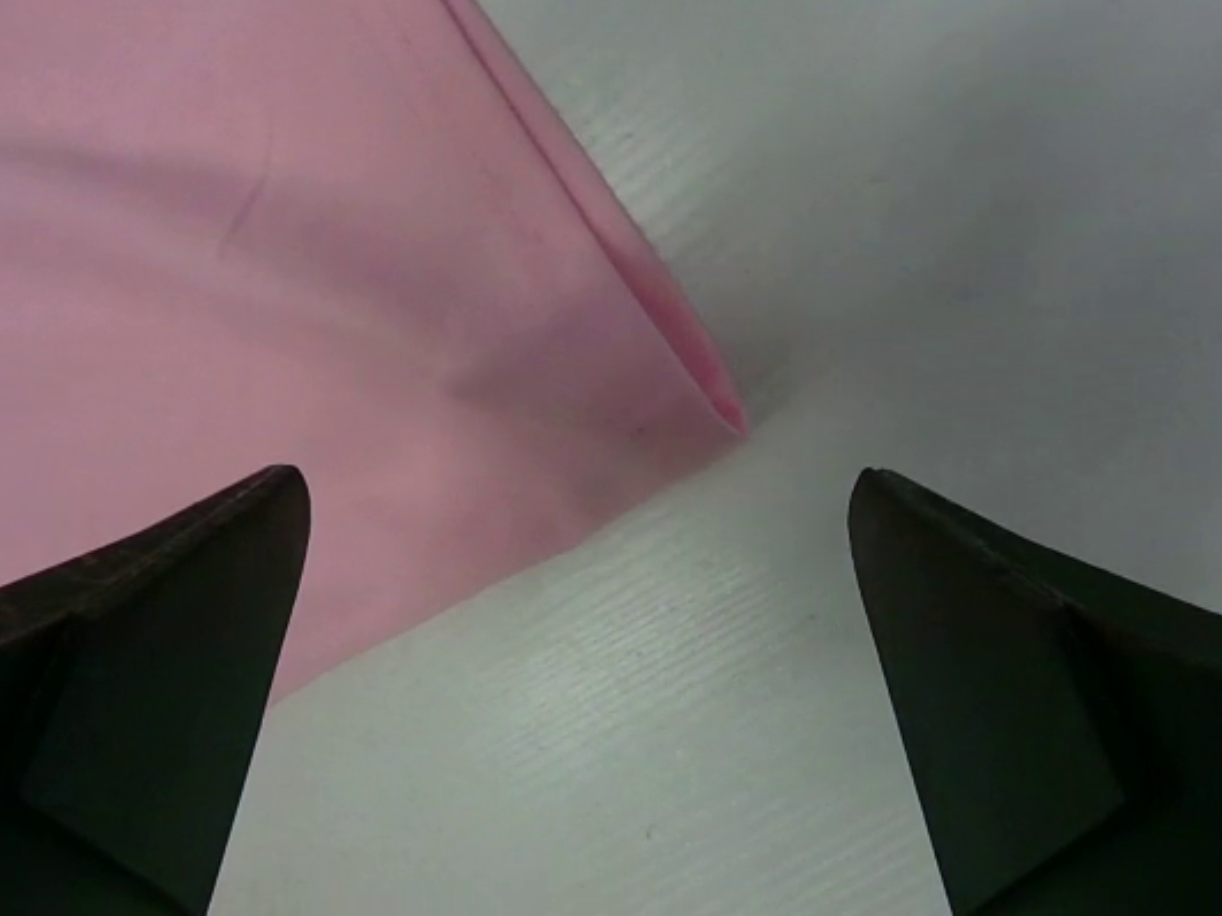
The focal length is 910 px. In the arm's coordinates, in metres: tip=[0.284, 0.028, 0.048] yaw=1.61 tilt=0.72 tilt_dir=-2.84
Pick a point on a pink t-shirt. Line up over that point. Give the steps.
Pink t-shirt: pixel (219, 201)
Spot straight below the gripper: (614, 411)
Gap right in the image ≈ -0.091 m
Gap up in the image ≈ 0.044 m
Image right, in the arm's axes = (cos(yaw), sin(yaw)) = (cos(1.61), sin(1.61)) = (-0.039, 0.999)
Image up, in the arm's axes = (-sin(yaw), cos(yaw)) = (-0.999, -0.039)
Move = gap right × image right + gap up × image up = -0.091 × (-0.039, 0.999) + 0.044 × (-0.999, -0.039) = (-0.040, -0.093) m
New position = tip + move = (0.284, 0.028) + (-0.040, -0.093) = (0.244, -0.065) m
Length of the move = √((-0.040)² + (-0.093)²) = 0.101 m
Lined up to begin with (within 0.02 m)? 0.101 ≥ 0.02, so no
